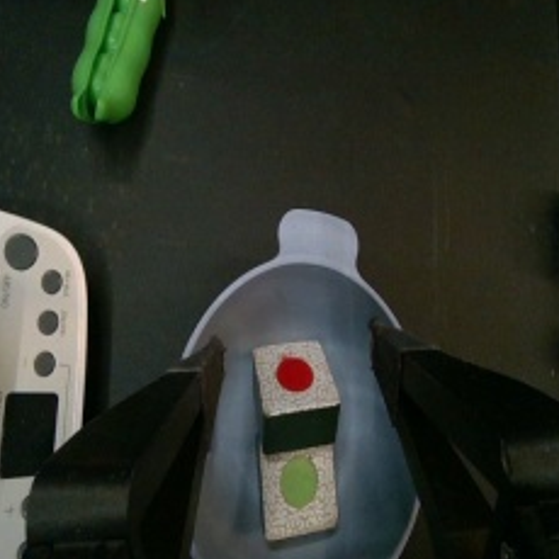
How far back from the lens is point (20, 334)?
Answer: 16.7 centimetres.
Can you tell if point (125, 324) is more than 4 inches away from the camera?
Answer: Yes.
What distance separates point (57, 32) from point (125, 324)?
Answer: 12.3 centimetres.
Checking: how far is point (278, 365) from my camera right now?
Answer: 17.9 centimetres.
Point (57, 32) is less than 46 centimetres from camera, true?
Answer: Yes.
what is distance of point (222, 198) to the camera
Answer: 21.2 centimetres.
